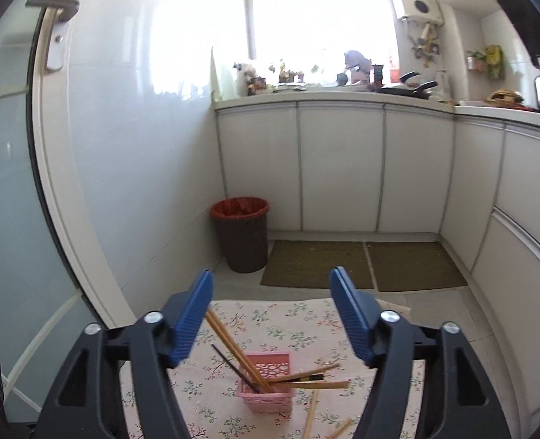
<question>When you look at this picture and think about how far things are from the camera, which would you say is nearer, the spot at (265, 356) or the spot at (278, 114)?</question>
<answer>the spot at (265, 356)</answer>
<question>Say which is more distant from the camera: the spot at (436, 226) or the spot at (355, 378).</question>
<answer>the spot at (436, 226)</answer>
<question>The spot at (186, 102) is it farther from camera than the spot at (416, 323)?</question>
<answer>yes</answer>
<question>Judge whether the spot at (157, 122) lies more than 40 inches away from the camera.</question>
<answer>no</answer>
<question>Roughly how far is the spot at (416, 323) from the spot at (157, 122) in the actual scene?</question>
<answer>45.0 inches</answer>
